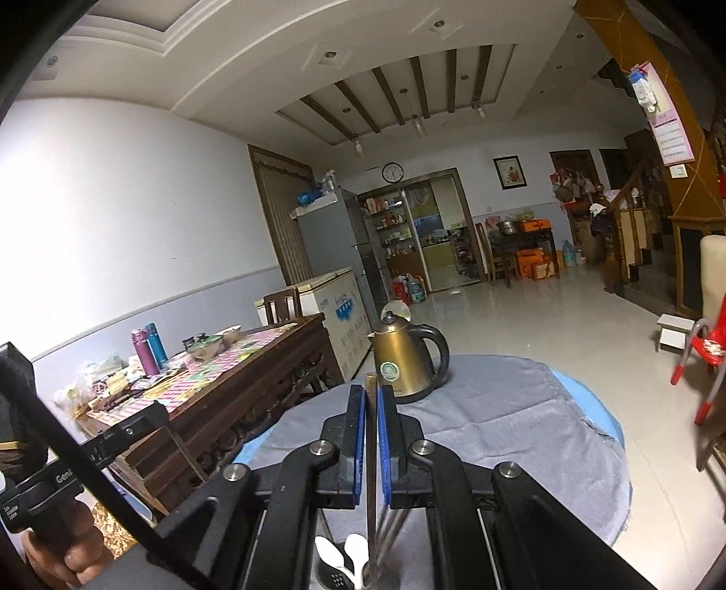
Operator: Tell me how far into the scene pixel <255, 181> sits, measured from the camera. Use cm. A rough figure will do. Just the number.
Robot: 254
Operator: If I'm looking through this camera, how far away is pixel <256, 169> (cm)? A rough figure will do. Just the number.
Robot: 257
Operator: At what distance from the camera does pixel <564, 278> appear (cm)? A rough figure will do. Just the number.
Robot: 321
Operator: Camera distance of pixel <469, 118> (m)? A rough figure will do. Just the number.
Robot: 3.41
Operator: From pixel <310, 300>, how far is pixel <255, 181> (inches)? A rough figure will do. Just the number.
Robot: 65
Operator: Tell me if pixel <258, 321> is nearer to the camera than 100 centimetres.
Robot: no
